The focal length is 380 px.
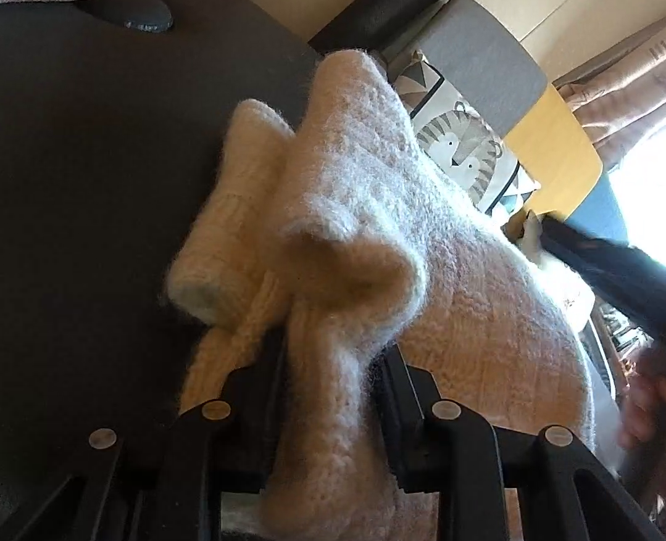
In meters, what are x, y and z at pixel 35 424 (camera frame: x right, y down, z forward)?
(-0.079, 0.044, 0.073)

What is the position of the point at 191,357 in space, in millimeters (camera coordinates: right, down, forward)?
(-48, 31, 122)

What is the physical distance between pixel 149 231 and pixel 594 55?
1509mm

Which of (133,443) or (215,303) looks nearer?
(133,443)

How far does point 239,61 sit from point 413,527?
32.5 centimetres

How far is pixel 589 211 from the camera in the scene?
1.090 m

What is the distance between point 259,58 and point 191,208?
0.729 feet

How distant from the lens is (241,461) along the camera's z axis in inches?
2.76

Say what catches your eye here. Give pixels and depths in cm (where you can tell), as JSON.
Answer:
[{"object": "lion-print cushion", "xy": [460, 144], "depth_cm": 87.1}, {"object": "fuzzy cream knit sweater", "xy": [392, 224]}]

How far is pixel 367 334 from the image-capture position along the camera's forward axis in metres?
0.102

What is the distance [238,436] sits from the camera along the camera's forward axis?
7.7 cm

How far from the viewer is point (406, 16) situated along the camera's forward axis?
86.2 cm

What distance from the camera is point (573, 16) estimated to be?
88.9cm

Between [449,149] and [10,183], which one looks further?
[449,149]

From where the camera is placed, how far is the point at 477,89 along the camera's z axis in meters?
0.905

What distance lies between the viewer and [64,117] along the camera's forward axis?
126mm

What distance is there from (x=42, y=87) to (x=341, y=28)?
97.5cm
